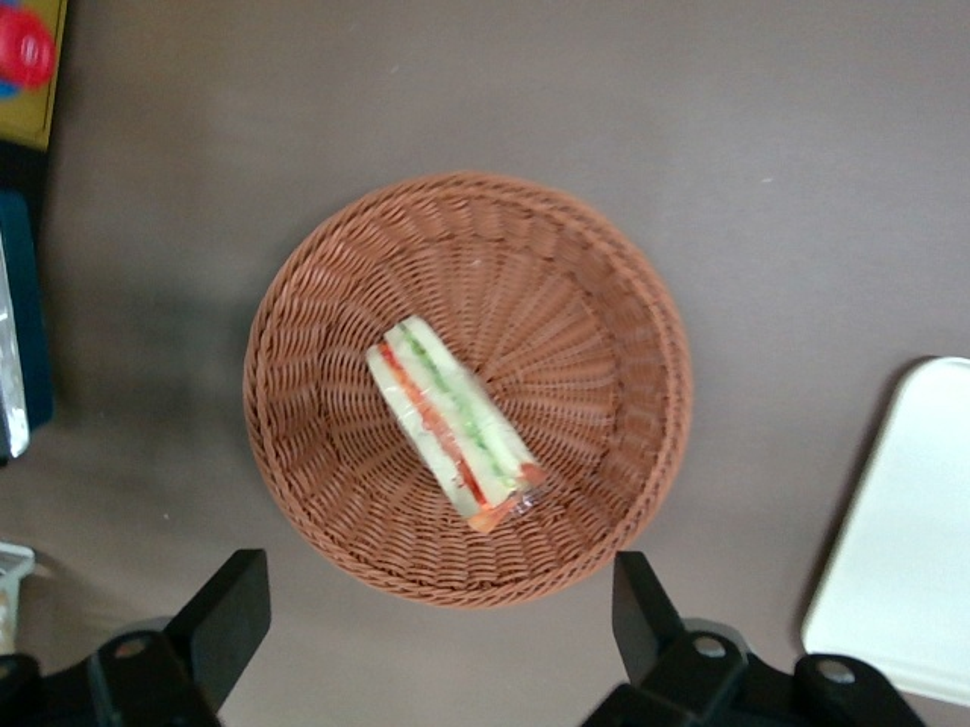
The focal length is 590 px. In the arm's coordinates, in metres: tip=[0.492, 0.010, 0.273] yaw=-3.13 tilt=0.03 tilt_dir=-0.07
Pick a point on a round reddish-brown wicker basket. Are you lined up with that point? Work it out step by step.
Round reddish-brown wicker basket: pixel (590, 305)
Going straight down, the gripper lands at: (475, 408)
Gap right in the image ~ 0.078 m
Gap up in the image ~ 0.055 m
Image right, in the arm's axes = (cos(yaw), sin(yaw)) = (cos(-3.13), sin(-3.13)) = (-1.000, -0.012)
Image up, in the arm's axes = (-sin(yaw), cos(yaw)) = (0.012, -1.000)
Move = gap right * image right + gap up * image up = 0.078 * (-1.000, -0.012) + 0.055 * (0.012, -1.000) = (-0.077, -0.056) m
Goal = tip + move = (0.492, 0.010) + (-0.077, -0.056) = (0.415, -0.046) m
Length of the move = sqrt((-0.077)**2 + (-0.056)**2) = 0.095 m
Lined up (within 0.02 m)? 0.095 >= 0.02, so no
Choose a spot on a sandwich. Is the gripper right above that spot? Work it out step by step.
Sandwich: pixel (452, 426)
Going straight down, the gripper lands at: (475, 408)
Gap right in the image ~ -0.014 m
Gap up in the image ~ -0.010 m
Image right, in the arm's axes = (cos(yaw), sin(yaw)) = (cos(-3.13), sin(-3.13)) = (-1.000, -0.012)
Image up, in the arm's axes = (-sin(yaw), cos(yaw)) = (0.012, -1.000)
Move = gap right * image right + gap up * image up = -0.014 * (-1.000, -0.012) + (-0.010) * (0.012, -1.000) = (0.014, 0.010) m
Goal = tip + move = (0.492, 0.010) + (0.014, 0.010) = (0.506, 0.020) m
Length of the move = sqrt(0.014**2 + 0.010**2) = 0.017 m
Lined up (within 0.02 m)? 0.017 < 0.02, so yes
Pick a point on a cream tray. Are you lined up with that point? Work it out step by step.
Cream tray: pixel (910, 530)
Going straight down, the gripper lands at: (475, 408)
Gap right in the image ~ 0.329 m
Gap up in the image ~ -0.122 m
Image right, in the arm's axes = (cos(yaw), sin(yaw)) = (cos(-3.13), sin(-3.13)) = (-1.000, -0.012)
Image up, in the arm's axes = (-sin(yaw), cos(yaw)) = (0.012, -1.000)
Move = gap right * image right + gap up * image up = 0.329 * (-1.000, -0.012) + (-0.122) * (0.012, -1.000) = (-0.330, 0.118) m
Goal = tip + move = (0.492, 0.010) + (-0.330, 0.118) = (0.162, 0.128) m
Length of the move = sqrt((-0.330)**2 + 0.118**2) = 0.350 m
Lined up (within 0.02 m)? 0.350 >= 0.02, so no
